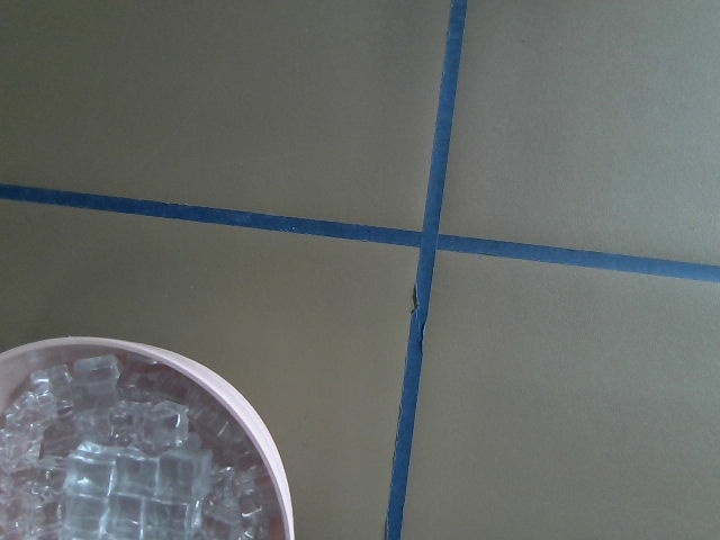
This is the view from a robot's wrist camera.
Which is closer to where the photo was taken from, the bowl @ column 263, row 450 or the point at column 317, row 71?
bowl @ column 263, row 450

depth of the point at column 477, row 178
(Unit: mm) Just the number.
331

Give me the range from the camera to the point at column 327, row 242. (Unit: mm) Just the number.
336

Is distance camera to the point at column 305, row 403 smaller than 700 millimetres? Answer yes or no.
yes

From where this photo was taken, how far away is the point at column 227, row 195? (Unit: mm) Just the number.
339

